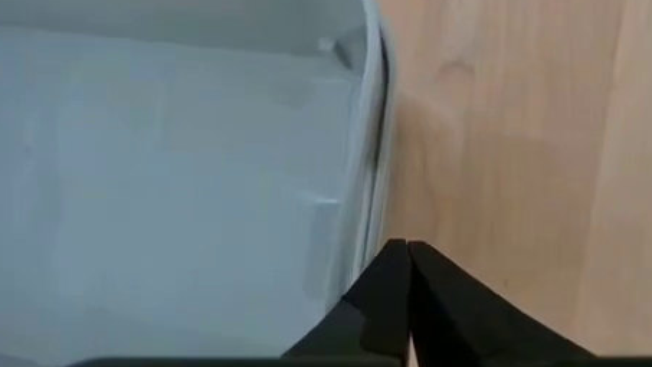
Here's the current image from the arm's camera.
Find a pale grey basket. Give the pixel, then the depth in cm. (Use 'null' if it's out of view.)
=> 130,151, 17.7 cm
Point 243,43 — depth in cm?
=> 16.6 cm
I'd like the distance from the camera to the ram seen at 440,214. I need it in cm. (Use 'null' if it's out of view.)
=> null
